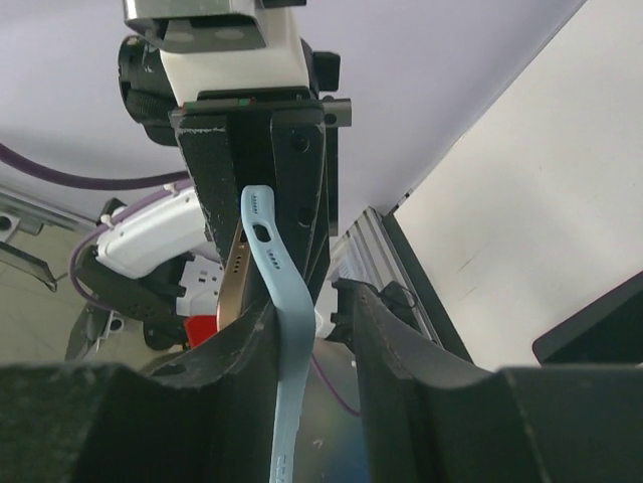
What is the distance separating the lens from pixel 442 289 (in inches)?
22.48

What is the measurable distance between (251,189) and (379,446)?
0.10 metres

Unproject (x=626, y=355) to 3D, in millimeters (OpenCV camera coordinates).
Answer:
(276, 99, 352)

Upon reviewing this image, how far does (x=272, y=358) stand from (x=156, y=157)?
2.139ft

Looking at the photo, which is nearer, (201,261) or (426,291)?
(201,261)

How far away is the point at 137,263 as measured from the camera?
1.270ft

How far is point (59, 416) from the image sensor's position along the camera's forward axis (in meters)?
0.03

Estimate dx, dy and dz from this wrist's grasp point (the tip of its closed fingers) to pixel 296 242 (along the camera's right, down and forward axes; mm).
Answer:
(-10, -20, 31)

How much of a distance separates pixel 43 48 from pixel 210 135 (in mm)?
577

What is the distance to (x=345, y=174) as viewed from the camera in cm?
76.8

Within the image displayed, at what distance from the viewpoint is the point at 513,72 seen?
647 mm

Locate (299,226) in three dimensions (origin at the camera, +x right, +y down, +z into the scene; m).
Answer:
(-0.010, -0.009, 0.178)

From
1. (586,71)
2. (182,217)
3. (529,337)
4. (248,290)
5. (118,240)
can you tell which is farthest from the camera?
(586,71)

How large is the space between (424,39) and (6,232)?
2.550ft

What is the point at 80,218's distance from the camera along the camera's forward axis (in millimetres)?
715

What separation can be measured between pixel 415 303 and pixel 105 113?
57.2 cm

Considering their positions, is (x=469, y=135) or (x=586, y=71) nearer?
(x=586, y=71)

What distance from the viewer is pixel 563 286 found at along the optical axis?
1.407ft

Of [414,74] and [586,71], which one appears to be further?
[414,74]

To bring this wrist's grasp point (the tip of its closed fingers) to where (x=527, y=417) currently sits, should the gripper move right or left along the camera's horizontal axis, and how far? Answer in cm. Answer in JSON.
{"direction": "right", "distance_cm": 1.9}

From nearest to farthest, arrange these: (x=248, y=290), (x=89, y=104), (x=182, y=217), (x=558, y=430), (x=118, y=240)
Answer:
(x=558, y=430), (x=248, y=290), (x=182, y=217), (x=118, y=240), (x=89, y=104)

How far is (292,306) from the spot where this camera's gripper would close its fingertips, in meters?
0.04

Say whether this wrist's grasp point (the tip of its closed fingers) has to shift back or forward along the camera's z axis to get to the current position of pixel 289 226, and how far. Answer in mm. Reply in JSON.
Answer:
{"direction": "forward", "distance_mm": 28}

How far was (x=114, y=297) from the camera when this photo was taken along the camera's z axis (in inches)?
16.15

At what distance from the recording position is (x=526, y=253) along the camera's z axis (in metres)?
0.48

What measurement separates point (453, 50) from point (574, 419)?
0.73 metres

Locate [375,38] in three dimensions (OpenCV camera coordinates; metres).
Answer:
(0.083, -0.329, 0.617)
